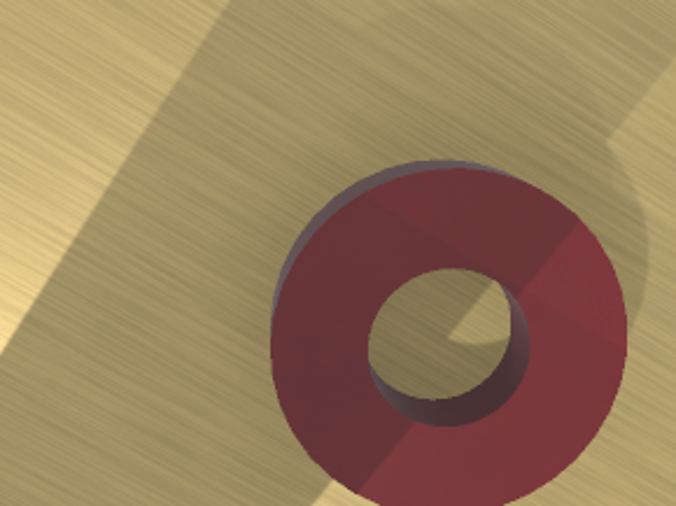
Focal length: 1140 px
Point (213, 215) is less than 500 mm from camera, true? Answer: yep
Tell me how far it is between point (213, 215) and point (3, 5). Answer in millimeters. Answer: around 57 mm
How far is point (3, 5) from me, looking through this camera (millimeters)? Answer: around 227 mm
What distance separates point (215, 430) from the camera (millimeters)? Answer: around 244 mm
